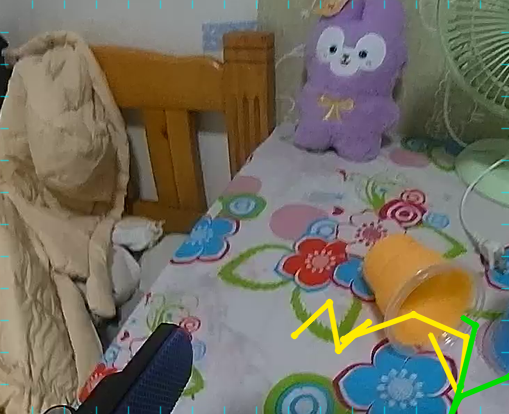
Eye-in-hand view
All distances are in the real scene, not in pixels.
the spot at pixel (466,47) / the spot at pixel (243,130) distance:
370 millimeters
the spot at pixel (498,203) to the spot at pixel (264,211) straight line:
272 millimeters
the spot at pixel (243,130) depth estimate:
651 millimeters
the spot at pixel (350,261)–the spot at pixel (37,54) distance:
628 millimeters
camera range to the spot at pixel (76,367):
391 millimeters
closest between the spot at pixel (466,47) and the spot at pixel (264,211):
the spot at pixel (466,47)
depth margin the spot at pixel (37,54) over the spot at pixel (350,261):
264 millimeters
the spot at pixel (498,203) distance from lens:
439 millimeters
